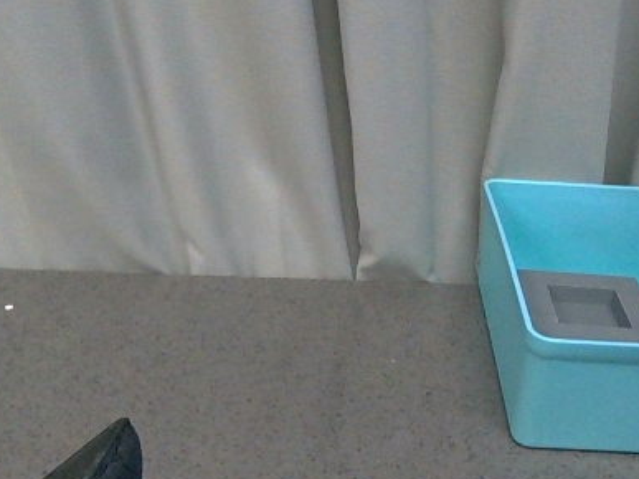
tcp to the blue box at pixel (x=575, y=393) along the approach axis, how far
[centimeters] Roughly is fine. About 26 cm.
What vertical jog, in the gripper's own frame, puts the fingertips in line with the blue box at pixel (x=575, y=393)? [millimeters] Down 190 mm.
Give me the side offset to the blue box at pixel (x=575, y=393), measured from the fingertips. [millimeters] Right 138 mm.
